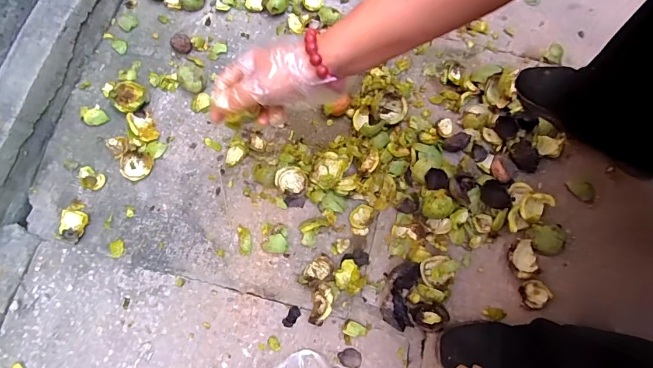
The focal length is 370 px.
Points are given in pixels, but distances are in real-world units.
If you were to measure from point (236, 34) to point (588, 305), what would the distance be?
0.704 meters

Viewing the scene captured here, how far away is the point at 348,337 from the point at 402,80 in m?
0.418

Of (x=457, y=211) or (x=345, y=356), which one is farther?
(x=457, y=211)

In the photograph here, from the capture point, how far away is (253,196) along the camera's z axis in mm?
575

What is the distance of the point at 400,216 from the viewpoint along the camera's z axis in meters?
0.568

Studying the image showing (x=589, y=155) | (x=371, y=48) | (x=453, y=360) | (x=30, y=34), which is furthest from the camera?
(x=589, y=155)

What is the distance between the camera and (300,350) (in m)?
0.503

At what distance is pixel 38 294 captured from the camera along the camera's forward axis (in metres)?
0.515

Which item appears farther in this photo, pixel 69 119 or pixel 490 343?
pixel 69 119

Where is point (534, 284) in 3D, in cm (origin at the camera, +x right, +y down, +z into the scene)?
(29.8, 14.3, 53.9)

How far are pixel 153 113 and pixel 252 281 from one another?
0.317m

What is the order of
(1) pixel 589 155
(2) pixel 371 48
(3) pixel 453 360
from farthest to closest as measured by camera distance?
(1) pixel 589 155
(3) pixel 453 360
(2) pixel 371 48

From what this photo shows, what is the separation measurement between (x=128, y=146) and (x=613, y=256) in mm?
760

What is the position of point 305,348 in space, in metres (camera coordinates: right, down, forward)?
(-0.029, 0.222, 0.506)

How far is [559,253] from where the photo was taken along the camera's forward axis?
569 millimetres

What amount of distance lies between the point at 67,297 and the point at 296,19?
1.854 ft

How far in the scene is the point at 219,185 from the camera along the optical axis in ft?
1.896

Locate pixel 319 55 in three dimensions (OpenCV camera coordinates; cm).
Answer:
(-0.6, -11.6, 33.7)

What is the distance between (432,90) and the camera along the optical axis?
64.1 cm

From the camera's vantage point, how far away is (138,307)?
51.4 cm

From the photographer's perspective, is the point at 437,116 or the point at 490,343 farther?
the point at 437,116

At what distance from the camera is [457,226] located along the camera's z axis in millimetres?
547

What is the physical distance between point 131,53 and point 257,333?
0.502 meters
